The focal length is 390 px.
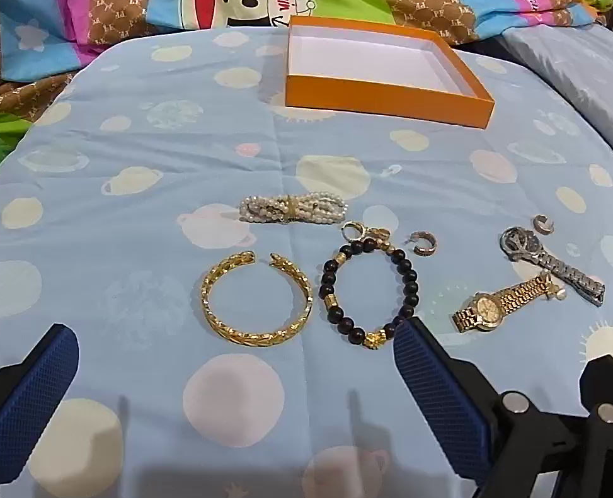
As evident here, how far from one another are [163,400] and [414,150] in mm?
261

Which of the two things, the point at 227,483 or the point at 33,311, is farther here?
the point at 33,311

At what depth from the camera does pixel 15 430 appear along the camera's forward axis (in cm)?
6.2

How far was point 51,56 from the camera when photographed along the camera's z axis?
479 millimetres

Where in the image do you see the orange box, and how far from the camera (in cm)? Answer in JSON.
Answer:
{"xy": [387, 97], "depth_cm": 32.8}

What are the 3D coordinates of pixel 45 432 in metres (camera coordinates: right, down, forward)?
(-0.119, 0.094, 0.141)

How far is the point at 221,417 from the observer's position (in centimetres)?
16.4

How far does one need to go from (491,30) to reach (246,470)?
0.687 meters

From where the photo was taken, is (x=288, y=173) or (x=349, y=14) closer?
(x=288, y=173)

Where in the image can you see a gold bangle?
[256,300]

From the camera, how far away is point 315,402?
0.174m

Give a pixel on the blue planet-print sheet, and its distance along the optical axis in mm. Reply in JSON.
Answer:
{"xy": [138, 154], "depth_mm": 278}

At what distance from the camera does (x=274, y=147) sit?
0.295 meters

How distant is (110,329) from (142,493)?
0.089m

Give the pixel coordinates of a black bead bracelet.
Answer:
[372, 289]

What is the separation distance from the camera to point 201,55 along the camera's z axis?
0.408m

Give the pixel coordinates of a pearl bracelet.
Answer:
[294,208]

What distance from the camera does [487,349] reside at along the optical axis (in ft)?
0.646

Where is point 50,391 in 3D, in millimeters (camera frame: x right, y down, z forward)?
(-65, 40, 82)

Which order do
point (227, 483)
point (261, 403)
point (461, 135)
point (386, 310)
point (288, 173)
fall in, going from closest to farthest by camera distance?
point (227, 483), point (261, 403), point (386, 310), point (288, 173), point (461, 135)

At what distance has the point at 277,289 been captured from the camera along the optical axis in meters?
0.212

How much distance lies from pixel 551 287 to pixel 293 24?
17.01 inches
